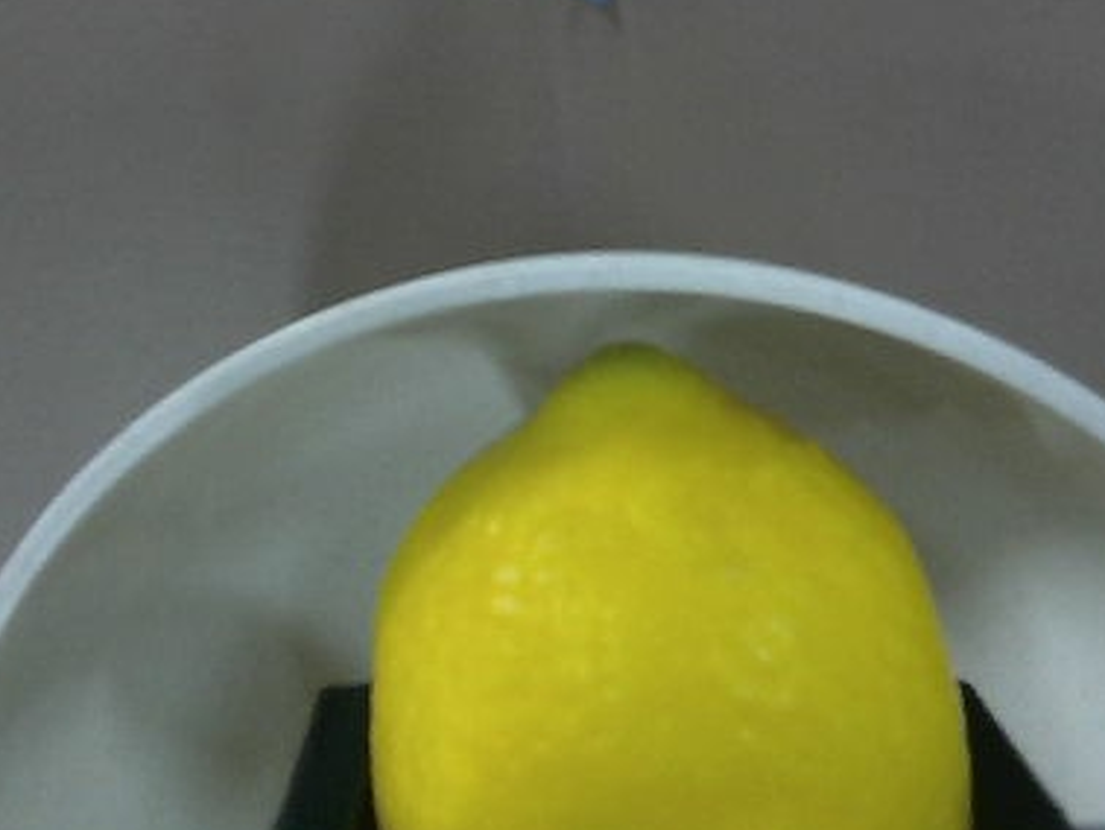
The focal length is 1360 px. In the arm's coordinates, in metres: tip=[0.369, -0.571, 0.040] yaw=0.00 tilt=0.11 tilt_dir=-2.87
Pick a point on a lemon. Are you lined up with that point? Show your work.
Lemon: at (670, 737)
Spot straight below the gripper: (643, 752)
Offset right in the image ≈ 0.004 m
Offset up in the image ≈ 0.016 m
Image right, in the arm's axes = (cos(yaw), sin(yaw)) = (cos(0.00), sin(0.00)) = (1.000, 0.000)
Image up, in the arm's axes = (-sin(yaw), cos(yaw)) = (0.000, 1.000)
Move = offset right × image right + offset up × image up = 0.004 × (1.000, 0.000) + 0.016 × (0.000, 1.000) = (0.004, 0.016) m
New position = tip + move = (0.369, -0.571) + (0.004, 0.016) = (0.373, -0.555) m
Distance to move = √(0.004² + 0.016²) = 0.016 m
Lined up (within 0.02 m)? 0.016 < 0.02, so yes
